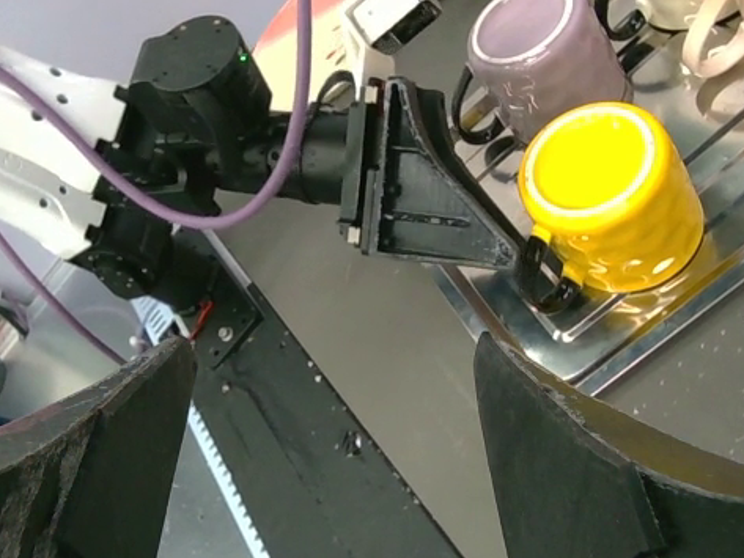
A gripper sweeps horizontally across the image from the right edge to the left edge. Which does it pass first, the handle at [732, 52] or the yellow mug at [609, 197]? the handle
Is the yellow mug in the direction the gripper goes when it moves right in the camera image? yes
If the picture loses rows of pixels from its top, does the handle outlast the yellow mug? no
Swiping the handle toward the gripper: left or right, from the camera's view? left
